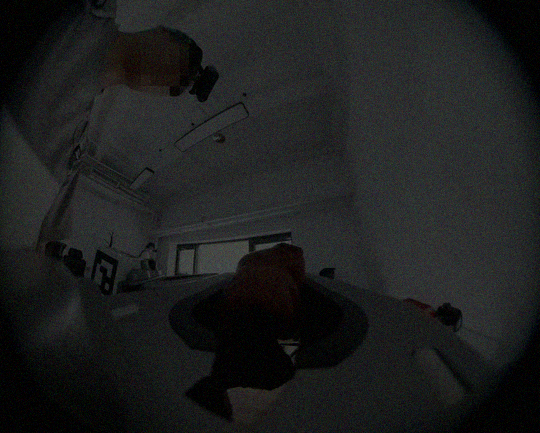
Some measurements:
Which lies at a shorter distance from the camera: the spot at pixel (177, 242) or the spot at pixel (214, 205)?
the spot at pixel (214, 205)
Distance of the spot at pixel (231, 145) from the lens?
approx. 2.24 metres
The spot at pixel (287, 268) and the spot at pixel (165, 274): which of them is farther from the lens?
the spot at pixel (165, 274)
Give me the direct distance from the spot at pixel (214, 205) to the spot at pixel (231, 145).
approx. 1.37 metres
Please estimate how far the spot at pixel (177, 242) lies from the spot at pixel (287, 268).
approx. 4.23 metres
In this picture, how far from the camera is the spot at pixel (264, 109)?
approx. 1.66 metres
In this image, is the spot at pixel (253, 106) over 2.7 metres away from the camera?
no
